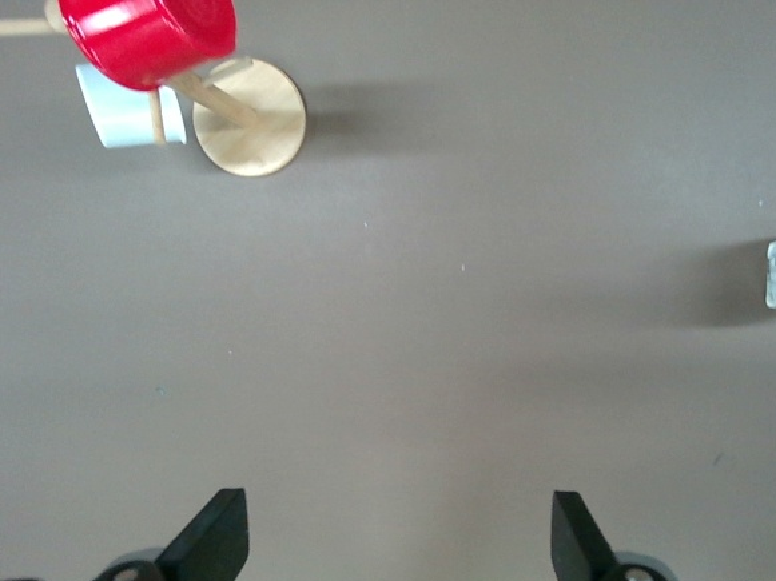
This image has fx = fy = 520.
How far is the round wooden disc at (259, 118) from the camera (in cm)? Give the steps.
Physical size ~ 12.4 cm
Endpoints: (205, 151), (299, 94)
Size in pixels = sqrt((299 - 205)**2 + (151 - 94)**2) = 110 px
Distance = focal length * physical size / size in pixels = 520 * 12.4 / 110 = 58.6 cm
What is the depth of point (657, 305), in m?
0.606
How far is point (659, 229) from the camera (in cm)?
59.0
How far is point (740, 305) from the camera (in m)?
0.602
